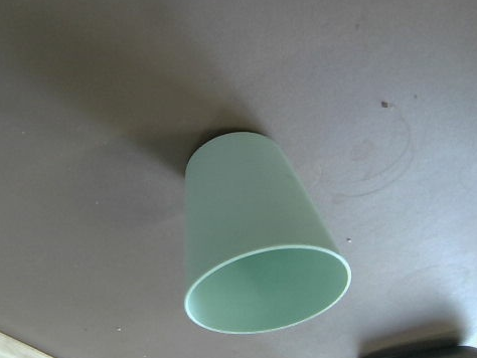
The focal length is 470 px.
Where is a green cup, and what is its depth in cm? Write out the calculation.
Pixel: (266, 267)
Edge pixels: (268, 138), (268, 330)
Size in pixels = 330 - 138 = 192 px
Actual size: about 9.9 cm
Distance = focal length * actual size / size in pixels = 470 * 9.9 / 192 = 24.2 cm
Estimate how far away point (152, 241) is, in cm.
31.5
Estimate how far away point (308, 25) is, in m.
0.212
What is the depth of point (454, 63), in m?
0.236
